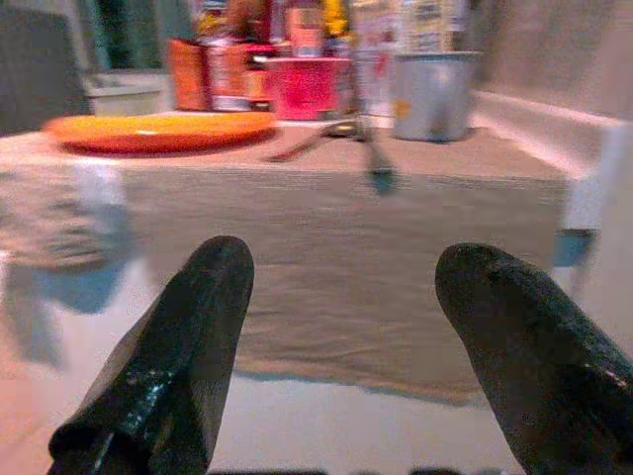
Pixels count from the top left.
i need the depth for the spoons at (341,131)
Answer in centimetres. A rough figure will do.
42 centimetres
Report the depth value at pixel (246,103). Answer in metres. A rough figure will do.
0.71 metres
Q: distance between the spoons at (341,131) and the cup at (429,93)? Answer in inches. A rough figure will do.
4 inches
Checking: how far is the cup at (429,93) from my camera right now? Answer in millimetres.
374 millimetres
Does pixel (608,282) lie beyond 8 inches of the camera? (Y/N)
Y
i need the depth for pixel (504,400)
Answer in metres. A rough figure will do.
0.08 metres
